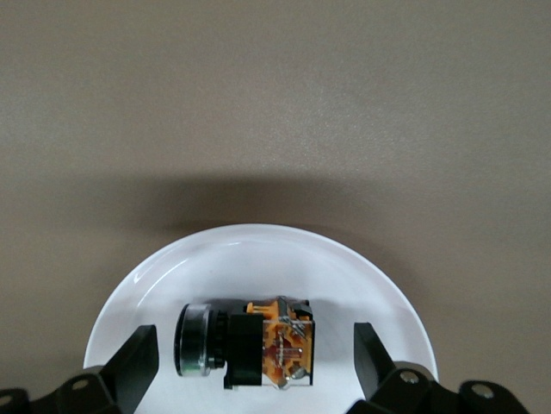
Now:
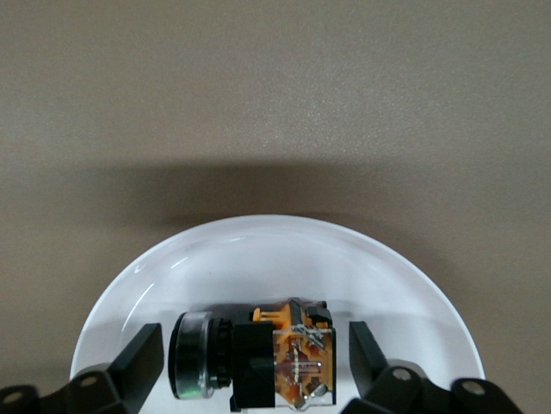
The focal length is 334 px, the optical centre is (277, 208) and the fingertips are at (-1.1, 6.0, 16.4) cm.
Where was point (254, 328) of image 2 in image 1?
[247, 319]
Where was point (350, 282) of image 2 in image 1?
[330, 284]
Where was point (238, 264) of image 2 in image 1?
[236, 264]
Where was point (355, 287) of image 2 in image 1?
[334, 289]
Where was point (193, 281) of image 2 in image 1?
[196, 278]
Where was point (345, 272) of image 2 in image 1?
[326, 275]
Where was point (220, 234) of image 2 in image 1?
[221, 238]
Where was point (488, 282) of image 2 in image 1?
[444, 290]
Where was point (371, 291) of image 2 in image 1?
[346, 293]
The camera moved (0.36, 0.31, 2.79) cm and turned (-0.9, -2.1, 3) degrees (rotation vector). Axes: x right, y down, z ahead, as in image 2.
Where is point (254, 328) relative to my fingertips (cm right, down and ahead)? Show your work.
Same point in image 1: (247, 319)
Lens distortion: small
Without the rotation = (247, 319) rotated by (0.9, 2.1, -3) degrees = (265, 314)
Parallax in y = 314 − 328 = -14 px
Pixels from centre = 314 − 208 = 106 px
Depth = (focal length × move down − pixels from centre × move ahead) / parallax = (334 × 0.31 − 106 × 2.79) / (-14) = (103.54 − 295.74) / (-14) = -192.2 / (-14) = 13.7 cm
Right of the camera = (x − centre x) × depth / focal length = (254 − 277) × 13.7 / 334 = -0.9 cm
Down from the camera = (y − centre y) × depth / focal length = (328 − 208) × 13.7 / 334 = 4.9 cm
From the fingertips = (right, down, depth) − fingertips = (-0.9, 4.9, 13.7) − (-1.1, 6.0, 16.4) = (0.2, -1.1, -2.7) cm
Between the fingers? maybe
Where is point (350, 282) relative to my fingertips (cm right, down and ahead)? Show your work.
Same point in image 1: (330, 284)
Lens distortion: small
Without the rotation = (330, 284) rotated by (0.9, 2.1, -3) degrees = (346, 276)
Parallax in y = 276 − 282 = -6 px, too small to triangulate
Depth ≈ 14.8 cm
Right of the camera = (x − centre x) × depth / focal length = (350 − 277) × 14.8 / 334 = 3.2 cm
Down from the camera = (y − centre y) × depth / focal length = (282 − 208) × 14.8 / 334 = 3.3 cm
From the fingertips = (right, down, depth) − fingertips = (3.2, 3.3, 14.8) − (-1.1, 6.0, 16.4) = (4.3, -2.7, -1.6) cm
Between the fingers? no
